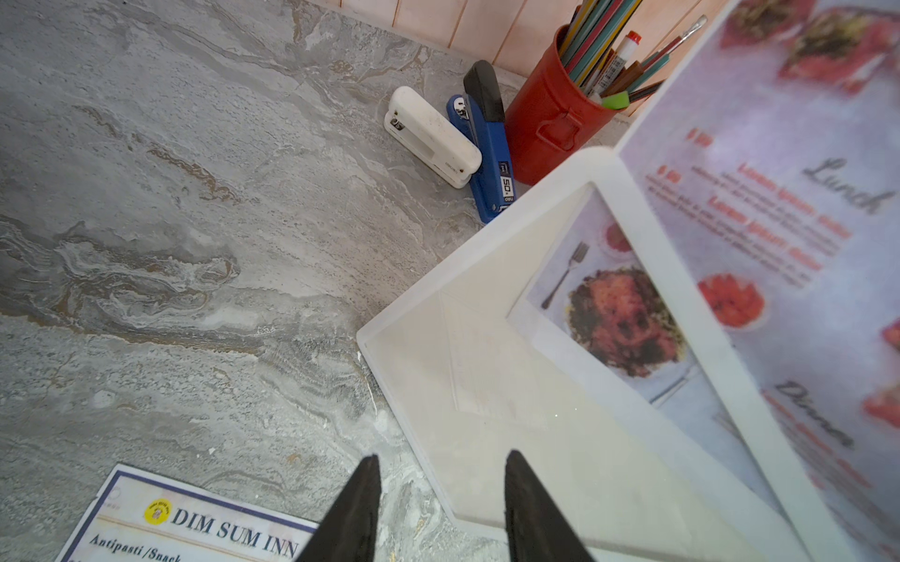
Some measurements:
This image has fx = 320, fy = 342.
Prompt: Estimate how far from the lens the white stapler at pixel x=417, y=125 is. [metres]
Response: Somewhere near 0.30 m.

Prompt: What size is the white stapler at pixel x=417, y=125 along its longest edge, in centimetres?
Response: Around 10 cm, longest side.

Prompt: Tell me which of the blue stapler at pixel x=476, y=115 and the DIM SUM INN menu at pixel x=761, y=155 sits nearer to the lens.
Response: Looks like the DIM SUM INN menu.

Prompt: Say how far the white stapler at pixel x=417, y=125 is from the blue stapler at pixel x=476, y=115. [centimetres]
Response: Approximately 7 cm.

